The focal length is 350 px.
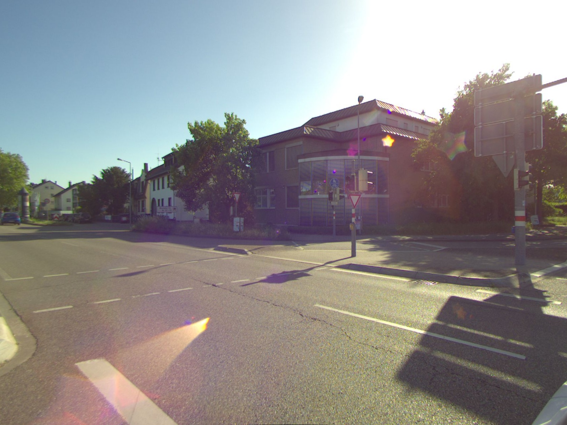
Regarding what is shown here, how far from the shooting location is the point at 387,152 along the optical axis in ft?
103

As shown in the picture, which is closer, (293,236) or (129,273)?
(129,273)

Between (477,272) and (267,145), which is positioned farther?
(267,145)

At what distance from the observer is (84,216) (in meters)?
55.6

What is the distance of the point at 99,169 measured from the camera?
202 ft

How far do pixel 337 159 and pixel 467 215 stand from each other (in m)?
11.5

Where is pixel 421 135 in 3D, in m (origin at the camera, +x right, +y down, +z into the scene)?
(14.19, -7.63, 35.61)

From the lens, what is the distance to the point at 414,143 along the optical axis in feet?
115

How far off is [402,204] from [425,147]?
22.2ft

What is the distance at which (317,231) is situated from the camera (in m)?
24.9

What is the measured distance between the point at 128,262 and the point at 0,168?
8974 centimetres

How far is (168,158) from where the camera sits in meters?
50.2

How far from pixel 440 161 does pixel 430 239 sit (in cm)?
912

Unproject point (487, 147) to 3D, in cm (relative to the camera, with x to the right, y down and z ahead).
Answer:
(698, -215, 1182)

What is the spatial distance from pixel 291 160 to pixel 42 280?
28.1m

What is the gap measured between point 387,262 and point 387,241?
969cm

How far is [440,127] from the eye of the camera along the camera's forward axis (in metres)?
28.6

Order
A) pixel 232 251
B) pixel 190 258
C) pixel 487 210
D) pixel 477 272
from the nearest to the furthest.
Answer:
1. pixel 477 272
2. pixel 190 258
3. pixel 232 251
4. pixel 487 210

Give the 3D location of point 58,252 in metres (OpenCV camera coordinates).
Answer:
(-8.04, 1.39, 12.83)

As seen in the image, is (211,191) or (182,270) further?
(211,191)

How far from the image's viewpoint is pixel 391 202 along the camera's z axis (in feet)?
107

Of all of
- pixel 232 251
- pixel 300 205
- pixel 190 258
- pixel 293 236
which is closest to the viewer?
pixel 190 258

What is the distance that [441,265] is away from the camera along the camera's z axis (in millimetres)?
9035
